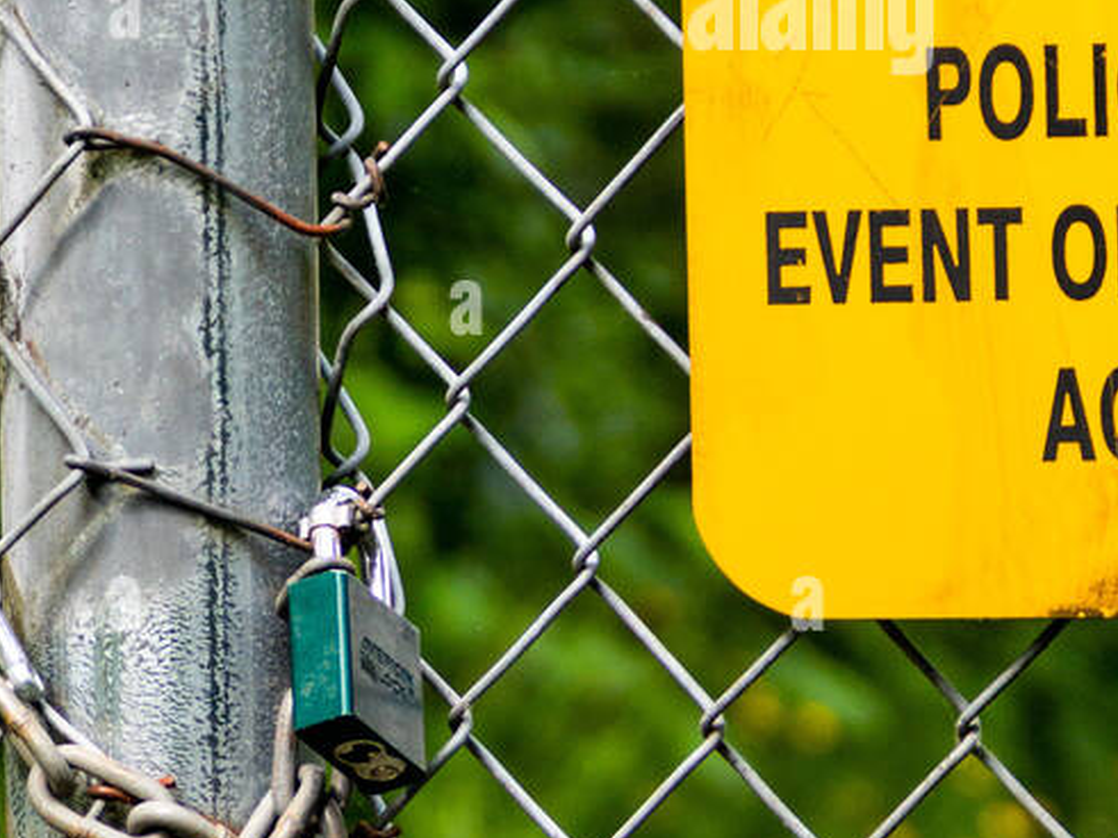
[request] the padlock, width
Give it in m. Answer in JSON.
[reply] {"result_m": 0.03}
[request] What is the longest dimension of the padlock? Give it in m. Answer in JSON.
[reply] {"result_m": 0.08}
